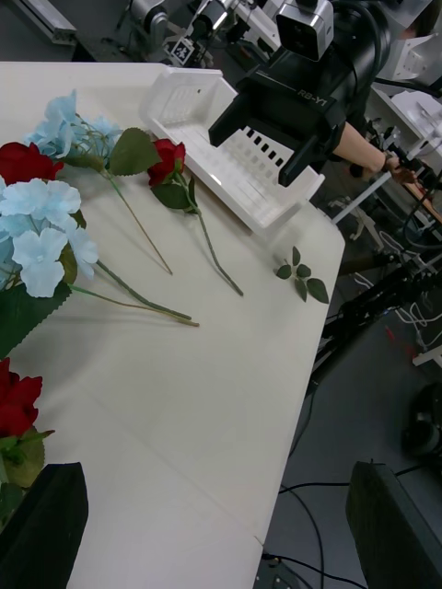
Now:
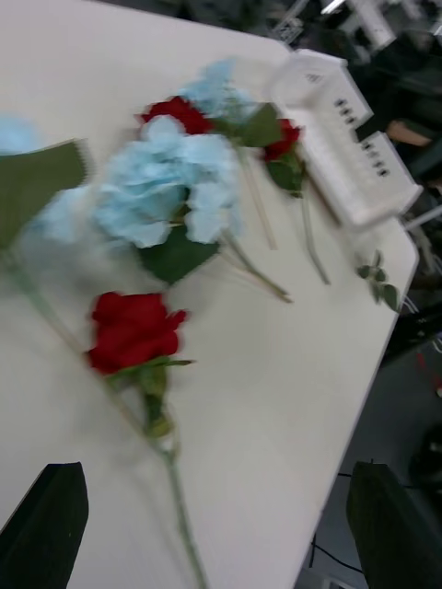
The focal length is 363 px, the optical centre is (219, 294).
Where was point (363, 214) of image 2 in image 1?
[272, 215]
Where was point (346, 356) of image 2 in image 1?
[274, 365]
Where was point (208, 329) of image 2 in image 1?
[96, 381]
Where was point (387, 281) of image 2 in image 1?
[312, 275]
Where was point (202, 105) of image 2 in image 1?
[49, 146]
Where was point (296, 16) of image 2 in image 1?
[188, 36]
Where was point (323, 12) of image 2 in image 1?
[215, 27]
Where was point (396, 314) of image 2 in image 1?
[327, 305]
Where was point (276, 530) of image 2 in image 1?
[208, 585]
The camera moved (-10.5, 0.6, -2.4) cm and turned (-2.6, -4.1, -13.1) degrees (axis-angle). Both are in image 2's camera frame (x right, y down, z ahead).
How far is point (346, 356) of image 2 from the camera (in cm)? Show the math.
In image 1: (274, 365)
Lens distortion: small
With the camera's turn undone = (274, 365) rotated by (2.6, 4.1, 13.1) degrees = (284, 362)
Disparity in x = 284 − 346 = -62 px
Pixels from centre = 284 − 219 = 65 px
Depth = (focal length × move right − pixels from centre × move ahead) ÷ disparity = (363 × (-10.5) − 65 × (-2.4)) ÷ (-62) = (-3811.5 − (-156)) ÷ (-62) = -3655.5 ÷ (-62) = 59.0 cm
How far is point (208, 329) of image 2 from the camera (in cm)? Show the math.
In image 1: (96, 381)
Lens distortion: small
With the camera's turn undone = (96, 381) rotated by (2.6, 4.1, 13.1) degrees = (111, 336)
Disparity in x = 111 − 208 = -97 px
Pixels from centre = 111 − 219 = -108 px
Depth = (focal length × move right − pixels from centre × move ahead) ÷ disparity = (363 × (-10.5) − (-108) × (-2.4)) ÷ (-97) = (-3811.5 − 259.2) ÷ (-97) = -4070.7 ÷ (-97) = 42.0 cm
